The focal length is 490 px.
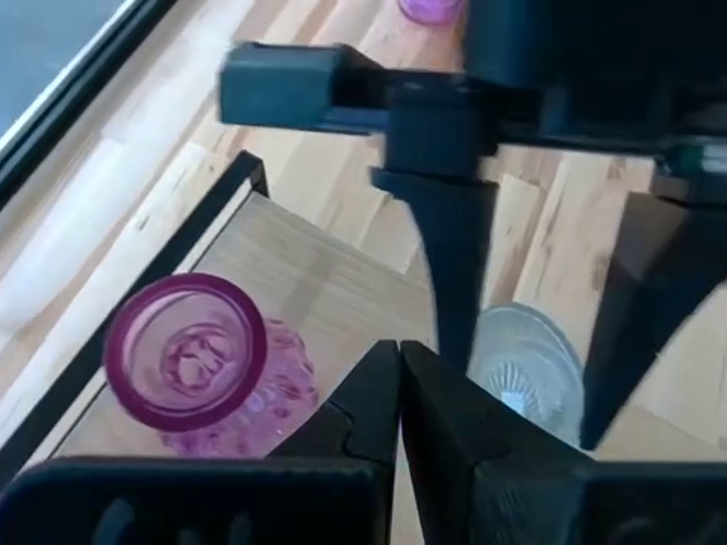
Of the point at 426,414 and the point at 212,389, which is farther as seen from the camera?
the point at 212,389

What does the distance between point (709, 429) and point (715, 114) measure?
36.4 cm

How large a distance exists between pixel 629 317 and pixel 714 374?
351 mm

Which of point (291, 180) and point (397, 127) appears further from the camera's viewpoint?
point (291, 180)

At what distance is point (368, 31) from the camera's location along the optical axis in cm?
49.6

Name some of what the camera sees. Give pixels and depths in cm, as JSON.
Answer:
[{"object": "pink vase", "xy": [199, 361], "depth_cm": 11.4}]

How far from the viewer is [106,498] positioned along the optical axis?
3.5 centimetres

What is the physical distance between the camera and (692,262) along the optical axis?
113 millimetres

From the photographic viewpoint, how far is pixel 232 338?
0.378 ft

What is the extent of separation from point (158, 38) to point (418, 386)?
502 mm

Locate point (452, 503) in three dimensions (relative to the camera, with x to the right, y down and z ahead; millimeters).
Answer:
(12, 32, 68)

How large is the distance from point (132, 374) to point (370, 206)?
329mm

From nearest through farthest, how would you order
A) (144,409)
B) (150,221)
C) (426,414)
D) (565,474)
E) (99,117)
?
1. (565,474)
2. (426,414)
3. (144,409)
4. (150,221)
5. (99,117)

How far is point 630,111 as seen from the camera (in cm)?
10.8

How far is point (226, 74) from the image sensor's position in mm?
119

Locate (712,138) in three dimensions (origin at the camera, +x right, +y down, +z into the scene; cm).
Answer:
(7.7, -2.9, 10.8)

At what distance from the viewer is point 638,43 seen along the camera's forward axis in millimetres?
91

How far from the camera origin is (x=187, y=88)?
1.481 ft
